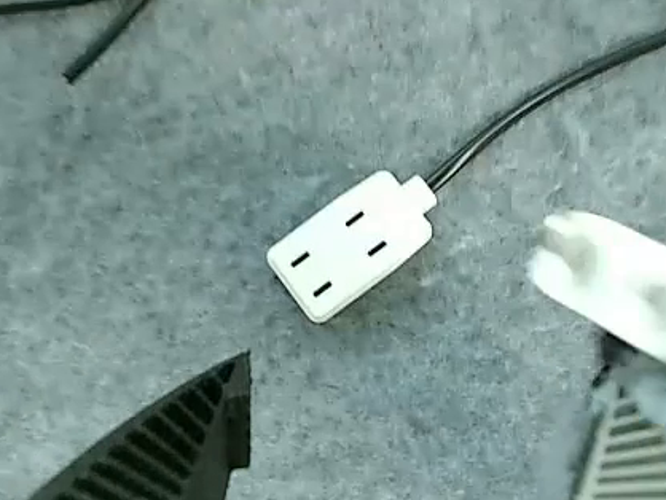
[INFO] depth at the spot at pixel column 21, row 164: 10.0 inches
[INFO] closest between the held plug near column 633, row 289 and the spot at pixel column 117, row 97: The held plug near column 633, row 289
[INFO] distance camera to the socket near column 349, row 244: 9.1 inches
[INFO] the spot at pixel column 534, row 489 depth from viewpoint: 9.8 inches
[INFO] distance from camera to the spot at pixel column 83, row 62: 9.4 inches
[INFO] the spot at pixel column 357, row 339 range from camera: 9.8 inches
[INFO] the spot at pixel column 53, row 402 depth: 10.0 inches
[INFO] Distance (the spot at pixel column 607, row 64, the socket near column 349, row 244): 4.0 inches
